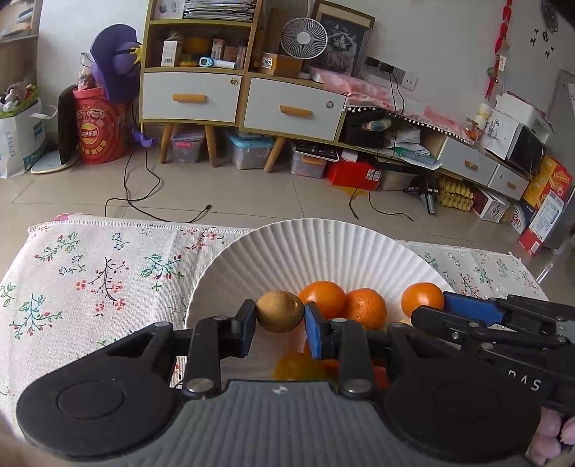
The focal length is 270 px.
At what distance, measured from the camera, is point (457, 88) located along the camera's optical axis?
106.0 centimetres

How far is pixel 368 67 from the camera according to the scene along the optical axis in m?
1.012

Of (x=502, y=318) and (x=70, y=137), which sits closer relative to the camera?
(x=502, y=318)

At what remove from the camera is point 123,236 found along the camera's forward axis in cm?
22.6

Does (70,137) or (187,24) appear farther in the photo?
(70,137)

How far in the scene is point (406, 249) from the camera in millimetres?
223

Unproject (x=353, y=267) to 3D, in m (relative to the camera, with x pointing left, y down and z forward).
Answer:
(-0.062, 0.018, 0.221)

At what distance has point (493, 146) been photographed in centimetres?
111.6

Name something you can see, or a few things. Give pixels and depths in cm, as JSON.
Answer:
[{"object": "orange", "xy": [422, 298], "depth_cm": 16.9}, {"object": "white ribbed plate", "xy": [323, 247], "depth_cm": 22.1}, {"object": "brown kiwi", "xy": [279, 310], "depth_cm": 14.2}, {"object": "floral tablecloth", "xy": [100, 272], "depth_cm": 19.1}]

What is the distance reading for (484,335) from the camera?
0.107 metres

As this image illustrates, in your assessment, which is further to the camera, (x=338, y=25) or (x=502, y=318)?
(x=338, y=25)

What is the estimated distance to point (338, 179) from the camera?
1114 millimetres

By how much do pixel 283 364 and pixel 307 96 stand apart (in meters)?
0.953

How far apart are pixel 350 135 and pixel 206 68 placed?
605 mm

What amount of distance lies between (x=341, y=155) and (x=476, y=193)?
98.7 centimetres

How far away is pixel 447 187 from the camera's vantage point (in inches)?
47.87

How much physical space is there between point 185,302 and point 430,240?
106.3cm

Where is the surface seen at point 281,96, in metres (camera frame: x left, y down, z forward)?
(-0.008, -0.535, 0.854)
